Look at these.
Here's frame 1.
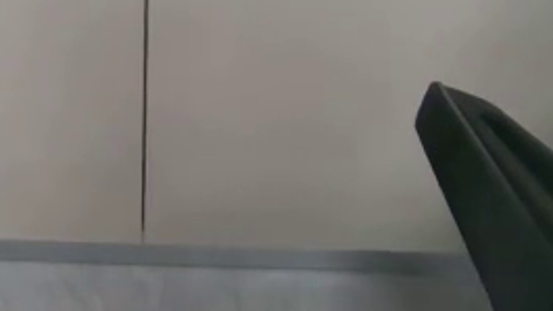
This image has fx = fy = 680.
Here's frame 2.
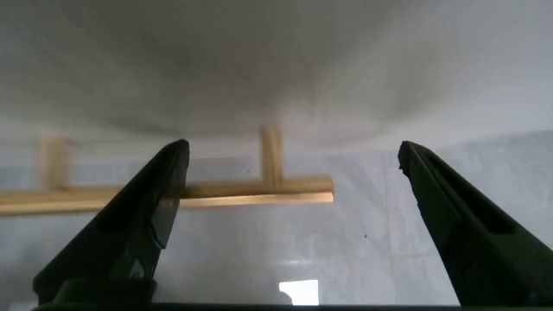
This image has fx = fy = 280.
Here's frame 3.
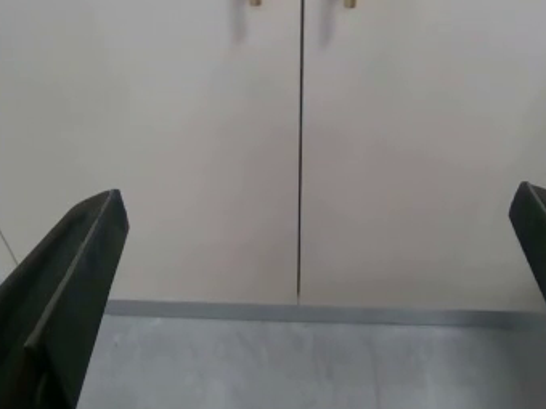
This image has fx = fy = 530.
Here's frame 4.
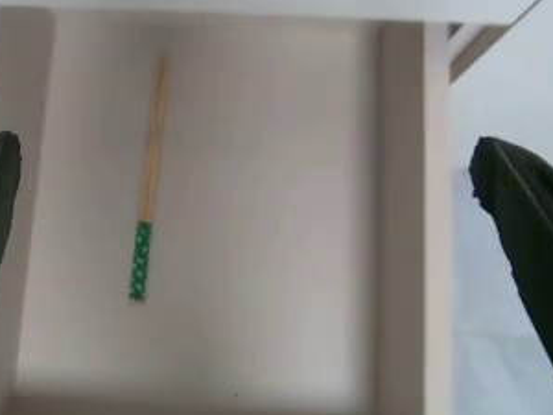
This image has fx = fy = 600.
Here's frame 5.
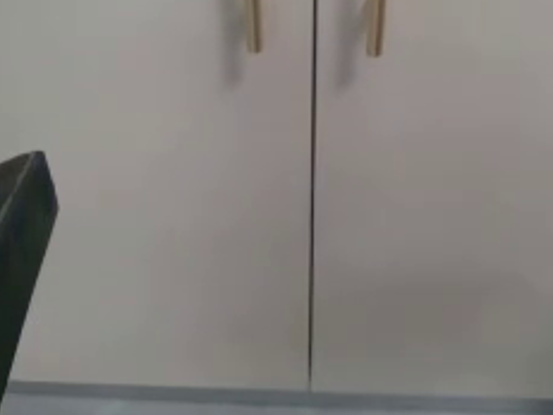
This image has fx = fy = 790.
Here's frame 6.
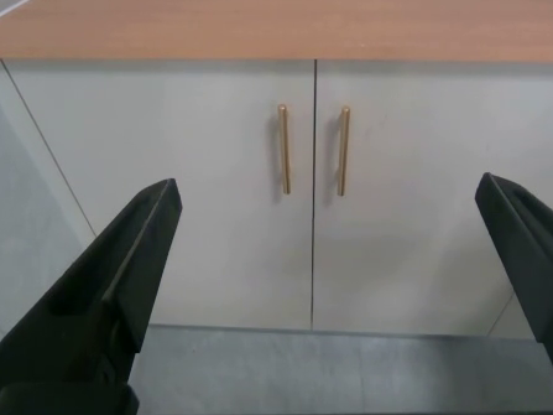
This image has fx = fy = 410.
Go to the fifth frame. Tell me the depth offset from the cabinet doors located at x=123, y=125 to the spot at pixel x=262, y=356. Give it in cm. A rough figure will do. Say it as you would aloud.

Twenty-one centimetres.

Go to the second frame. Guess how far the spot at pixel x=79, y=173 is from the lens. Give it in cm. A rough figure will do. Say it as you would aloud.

Fifty-five centimetres.

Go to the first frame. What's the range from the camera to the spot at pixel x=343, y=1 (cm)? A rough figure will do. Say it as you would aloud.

Fifty-eight centimetres.

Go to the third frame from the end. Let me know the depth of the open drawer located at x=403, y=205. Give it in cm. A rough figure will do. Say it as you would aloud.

Fifty-two centimetres.

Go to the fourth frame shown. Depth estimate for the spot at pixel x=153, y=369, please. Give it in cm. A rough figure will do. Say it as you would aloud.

Fifty-seven centimetres.

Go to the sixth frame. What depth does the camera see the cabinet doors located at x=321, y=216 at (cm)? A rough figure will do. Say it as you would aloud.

Sixty-eight centimetres.

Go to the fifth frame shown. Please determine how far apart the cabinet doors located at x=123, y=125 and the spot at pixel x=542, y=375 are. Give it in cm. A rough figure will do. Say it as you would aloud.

Fifty-two centimetres.

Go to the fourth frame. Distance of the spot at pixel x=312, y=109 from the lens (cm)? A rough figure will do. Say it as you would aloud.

Sixty centimetres.

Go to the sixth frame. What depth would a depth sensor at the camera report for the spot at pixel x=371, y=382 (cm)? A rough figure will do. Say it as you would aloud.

Ninety-seven centimetres.

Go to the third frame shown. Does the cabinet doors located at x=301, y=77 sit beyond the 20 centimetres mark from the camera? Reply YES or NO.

YES.

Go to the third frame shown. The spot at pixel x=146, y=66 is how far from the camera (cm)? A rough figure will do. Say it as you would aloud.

Fifty-four centimetres.

